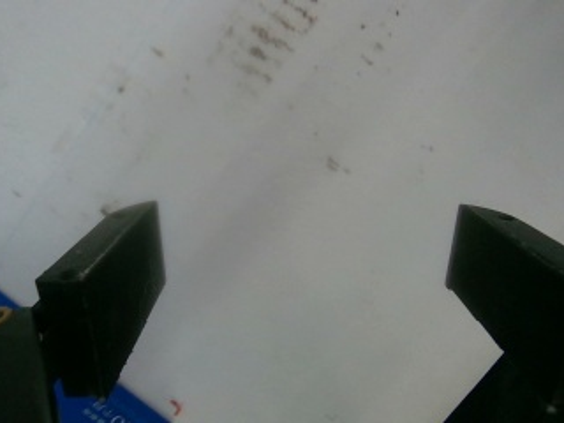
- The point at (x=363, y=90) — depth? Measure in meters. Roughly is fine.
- It's 0.23 meters away.
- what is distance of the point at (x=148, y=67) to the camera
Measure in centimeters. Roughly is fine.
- Approximately 23 centimeters.
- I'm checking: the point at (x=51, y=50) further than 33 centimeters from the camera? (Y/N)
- N
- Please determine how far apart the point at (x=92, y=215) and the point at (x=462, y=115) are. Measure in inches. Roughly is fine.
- Close to 9 inches.
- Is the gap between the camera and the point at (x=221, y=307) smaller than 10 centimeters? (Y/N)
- N
